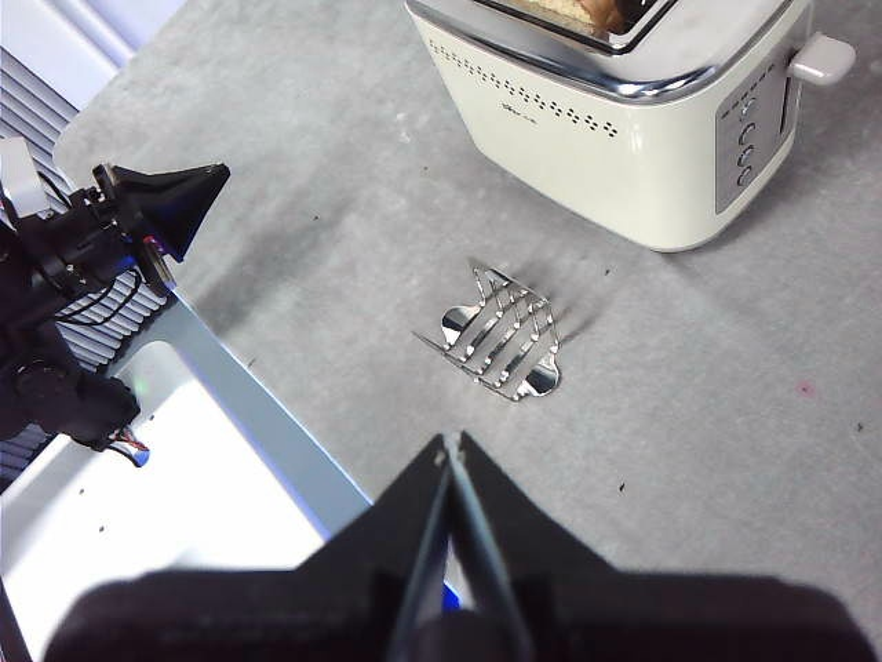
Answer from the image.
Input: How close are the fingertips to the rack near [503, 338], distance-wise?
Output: 0.370m
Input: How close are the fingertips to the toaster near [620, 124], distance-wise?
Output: 0.280m
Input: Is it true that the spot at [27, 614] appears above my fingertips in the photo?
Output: no
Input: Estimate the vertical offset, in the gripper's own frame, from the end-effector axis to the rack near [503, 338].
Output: down by 0.112m
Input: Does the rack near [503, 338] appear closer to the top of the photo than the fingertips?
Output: yes
